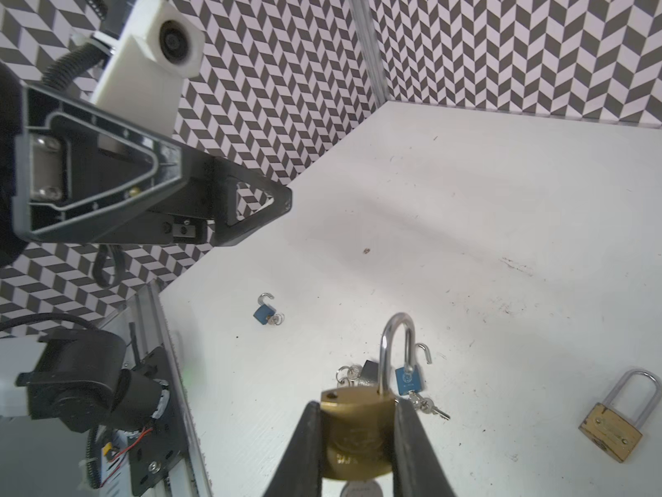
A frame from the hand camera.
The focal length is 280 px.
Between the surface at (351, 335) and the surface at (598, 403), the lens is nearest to the surface at (598, 403).
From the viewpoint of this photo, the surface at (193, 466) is 32.3 centimeters away.
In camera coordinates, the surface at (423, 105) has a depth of 63.9 centimeters.
